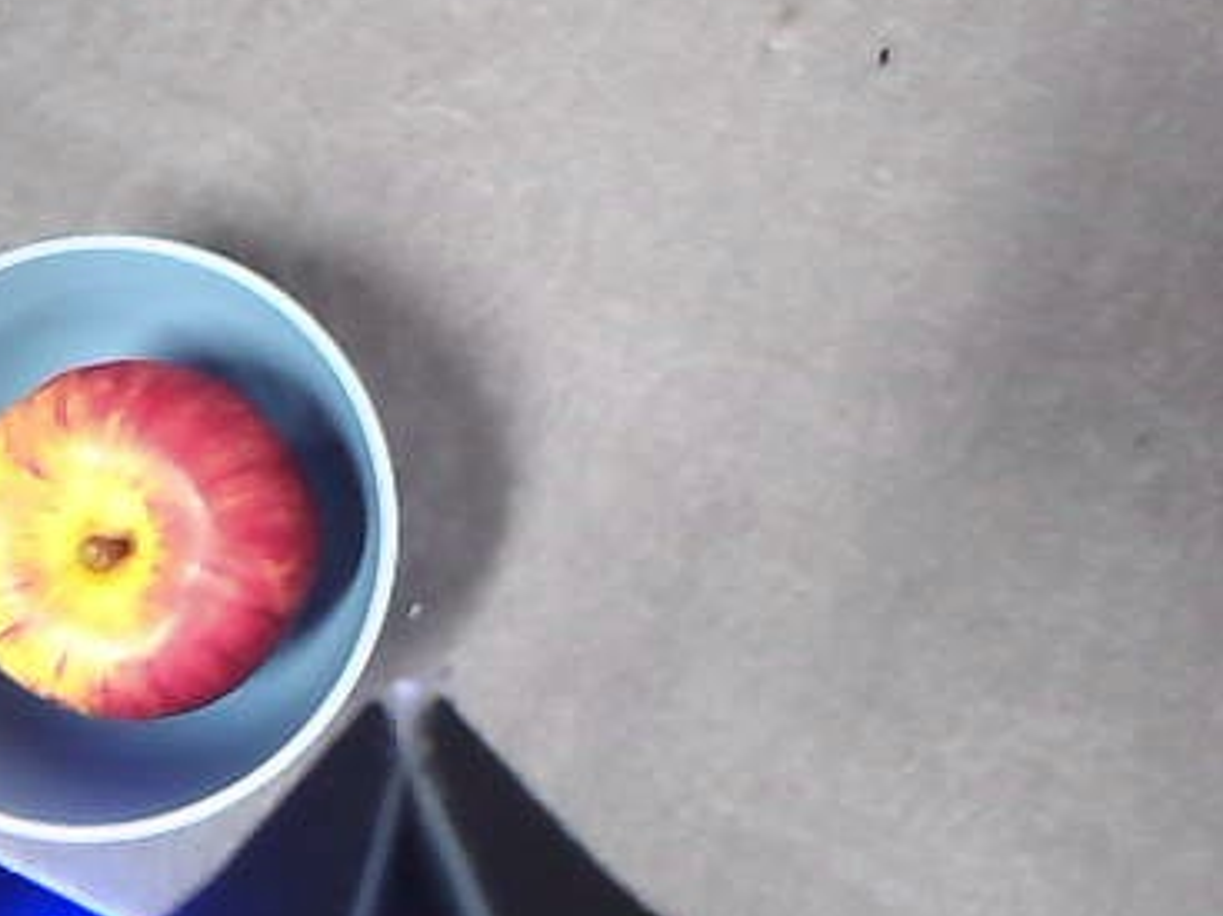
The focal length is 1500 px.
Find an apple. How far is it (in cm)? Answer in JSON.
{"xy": [131, 527], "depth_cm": 29.0}
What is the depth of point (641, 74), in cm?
35.9
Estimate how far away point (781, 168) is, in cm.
35.3
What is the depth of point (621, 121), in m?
0.358
